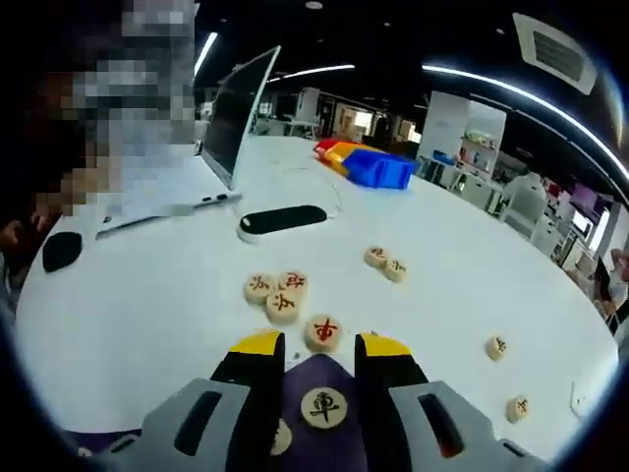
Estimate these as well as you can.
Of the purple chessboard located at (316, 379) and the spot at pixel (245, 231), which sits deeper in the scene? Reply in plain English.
That's the spot at pixel (245, 231).

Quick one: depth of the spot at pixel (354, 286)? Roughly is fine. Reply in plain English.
20 cm or so.

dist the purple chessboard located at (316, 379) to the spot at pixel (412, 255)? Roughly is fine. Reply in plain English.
Close to 21 cm.

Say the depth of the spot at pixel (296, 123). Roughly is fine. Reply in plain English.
Estimated at 474 cm.

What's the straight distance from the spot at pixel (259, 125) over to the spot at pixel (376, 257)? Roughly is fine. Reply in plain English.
I'd say 545 cm.

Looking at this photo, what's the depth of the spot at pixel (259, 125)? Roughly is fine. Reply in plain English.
Looks like 458 cm.

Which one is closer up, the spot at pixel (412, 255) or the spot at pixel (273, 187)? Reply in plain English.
The spot at pixel (412, 255) is nearer.

